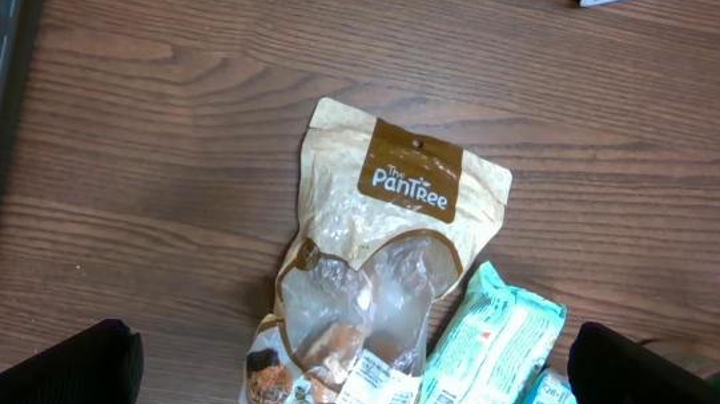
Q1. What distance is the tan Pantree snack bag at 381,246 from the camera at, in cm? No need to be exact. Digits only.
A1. 28

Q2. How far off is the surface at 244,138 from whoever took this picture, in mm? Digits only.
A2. 305

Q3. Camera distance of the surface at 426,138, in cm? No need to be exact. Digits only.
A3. 32

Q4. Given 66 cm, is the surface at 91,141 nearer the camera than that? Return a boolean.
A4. true

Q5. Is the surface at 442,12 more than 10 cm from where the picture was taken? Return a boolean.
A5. true

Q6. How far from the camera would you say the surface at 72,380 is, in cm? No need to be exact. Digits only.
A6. 7

